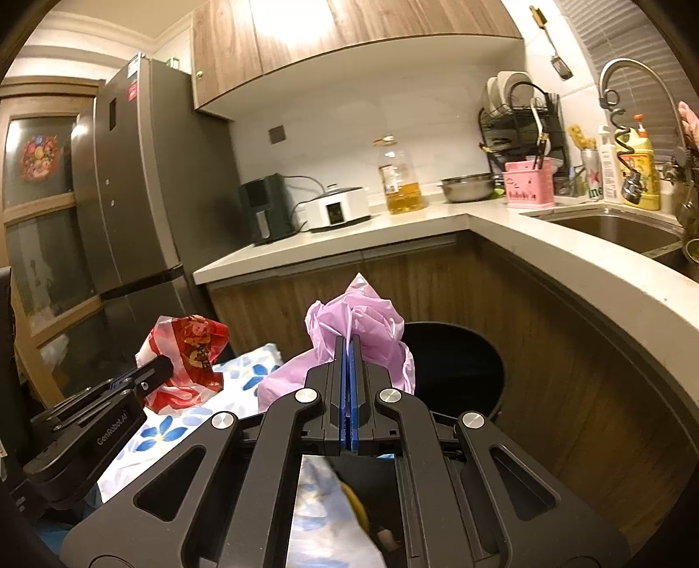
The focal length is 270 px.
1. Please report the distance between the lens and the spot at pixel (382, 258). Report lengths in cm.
about 80.1 cm
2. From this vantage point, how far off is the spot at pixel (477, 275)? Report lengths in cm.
about 74.9 cm
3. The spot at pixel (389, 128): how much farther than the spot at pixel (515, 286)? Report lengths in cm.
about 65.4 cm
